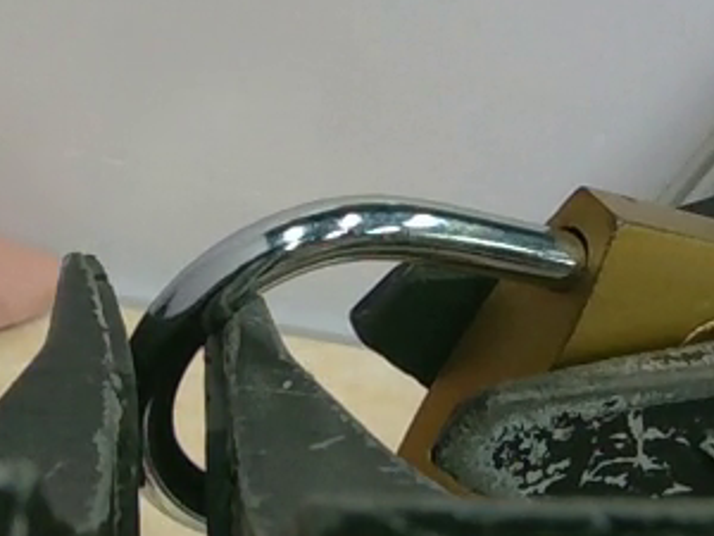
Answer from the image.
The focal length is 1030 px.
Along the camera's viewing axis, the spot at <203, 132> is 65.6 cm out.
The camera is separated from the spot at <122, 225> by 68.2 cm.
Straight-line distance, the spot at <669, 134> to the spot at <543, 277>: 72.8 cm.
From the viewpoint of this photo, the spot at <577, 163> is 80.8 cm away.
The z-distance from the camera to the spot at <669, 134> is 82.6 cm.
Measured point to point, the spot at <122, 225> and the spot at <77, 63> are 13.3 cm apart.
